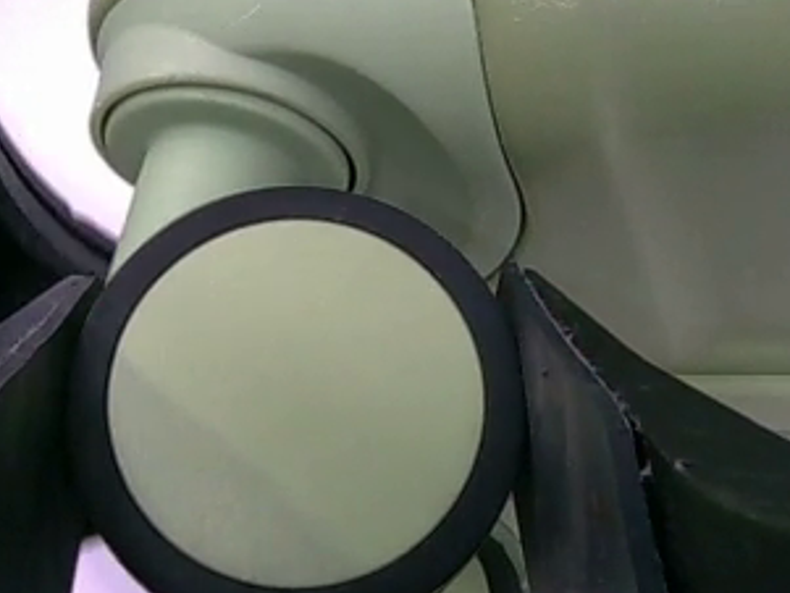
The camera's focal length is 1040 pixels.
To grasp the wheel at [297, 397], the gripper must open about 5.3 cm.
